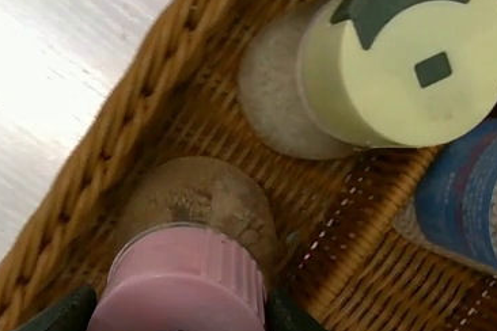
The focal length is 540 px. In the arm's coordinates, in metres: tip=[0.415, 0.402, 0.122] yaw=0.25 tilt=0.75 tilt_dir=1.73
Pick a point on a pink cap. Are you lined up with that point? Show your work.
Pink cap: pixel (181, 307)
Where the gripper would land if lowered straight down: (179, 296)
Offset right in the picture: about -0.001 m
Offset up in the picture: about 0.003 m
Picture right, in the arm's axes = (cos(yaw), sin(yaw)) = (cos(0.25), sin(0.25)) = (0.969, 0.247)
Picture up, in the arm's axes = (-sin(yaw), cos(yaw)) = (-0.247, 0.969)
Move = offset right * picture right + offset up * picture up = -0.001 * (0.969, 0.247) + 0.003 * (-0.247, 0.969) = (-0.002, 0.003) m
Goal = tip + move = (0.415, 0.402) + (-0.002, 0.003) = (0.413, 0.405) m
Distance to move = sqrt((-0.002)^2 + 0.003^2) = 0.004 m
Lined up (within 0.02 m)? 0.004 < 0.02, so yes
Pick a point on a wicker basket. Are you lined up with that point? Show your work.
Wicker basket: pixel (455, 330)
Where the gripper would land if lowered straight down: (179, 296)
Offset right in the picture: about 0.136 m
Offset up in the picture: about -0.042 m
Picture right, in the arm's axes = (cos(yaw), sin(yaw)) = (cos(0.25), sin(0.25)) = (0.969, 0.247)
Picture up, in the arm's axes = (-sin(yaw), cos(yaw)) = (-0.247, 0.969)
Move = offset right * picture right + offset up * picture up = 0.136 * (0.969, 0.247) + (-0.042) * (-0.247, 0.969) = (0.142, -0.007) m
Goal = tip + move = (0.415, 0.402) + (0.142, -0.007) = (0.557, 0.395) m
Distance to move = sqrt(0.142^2 + (-0.007)^2) = 0.142 m
Lined up (within 0.02 m)? 0.142 >= 0.02, so no
